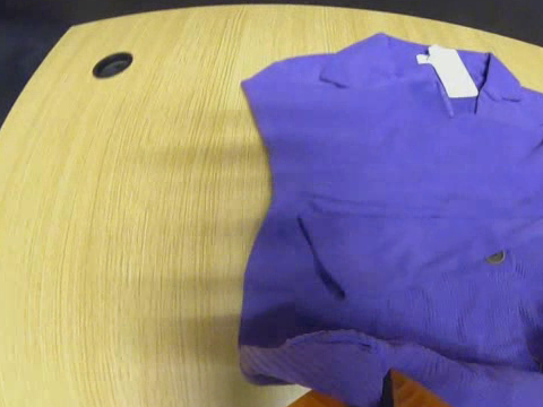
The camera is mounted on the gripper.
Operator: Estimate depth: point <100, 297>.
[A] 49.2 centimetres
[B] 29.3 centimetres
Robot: B
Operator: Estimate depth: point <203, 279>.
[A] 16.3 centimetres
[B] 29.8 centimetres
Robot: B
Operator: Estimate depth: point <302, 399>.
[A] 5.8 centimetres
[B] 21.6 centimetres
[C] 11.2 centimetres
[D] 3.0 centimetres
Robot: C
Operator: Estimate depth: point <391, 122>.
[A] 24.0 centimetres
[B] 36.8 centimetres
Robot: B
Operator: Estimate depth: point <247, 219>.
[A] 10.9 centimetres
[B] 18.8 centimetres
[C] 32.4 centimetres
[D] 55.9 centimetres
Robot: C
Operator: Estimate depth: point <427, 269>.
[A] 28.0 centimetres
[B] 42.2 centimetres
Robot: A
